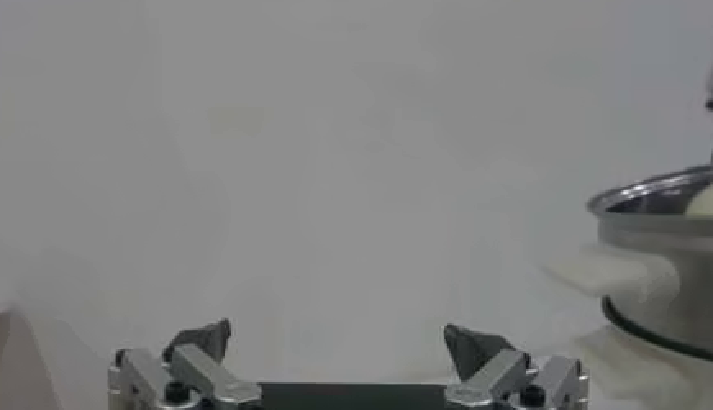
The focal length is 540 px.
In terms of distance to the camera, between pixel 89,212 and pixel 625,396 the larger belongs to pixel 89,212.
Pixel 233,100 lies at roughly 63.9 centimetres from the camera.
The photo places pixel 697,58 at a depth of 67.5 centimetres.
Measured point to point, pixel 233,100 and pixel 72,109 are 19.7 centimetres apart.
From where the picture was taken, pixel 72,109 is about 63.0 centimetres away.
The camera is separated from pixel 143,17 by 62.2 centimetres.
